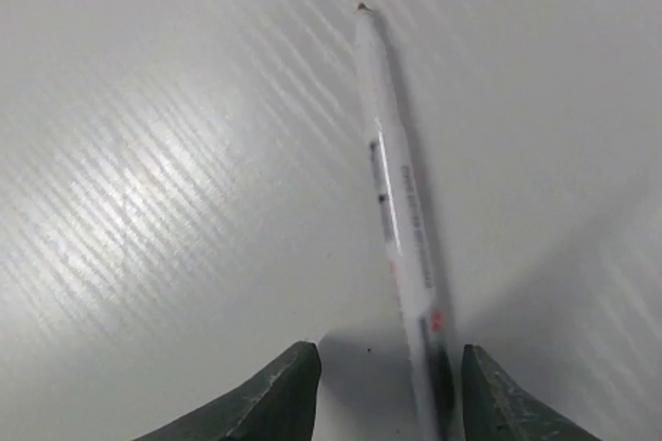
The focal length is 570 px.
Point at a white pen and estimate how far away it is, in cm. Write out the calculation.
Location: (411, 264)
Opposite edges: (389, 259), (429, 252)
Apparent size = √((429 − 389)² + (259 − 252)²) = 41 px
Physical size ≈ 1.0 cm
Depth = focal length × physical size ÷ apparent size = 570 × 1.0 ÷ 41 = 13.9 cm
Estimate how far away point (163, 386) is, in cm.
15.6
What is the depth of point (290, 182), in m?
0.14
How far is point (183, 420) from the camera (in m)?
0.09
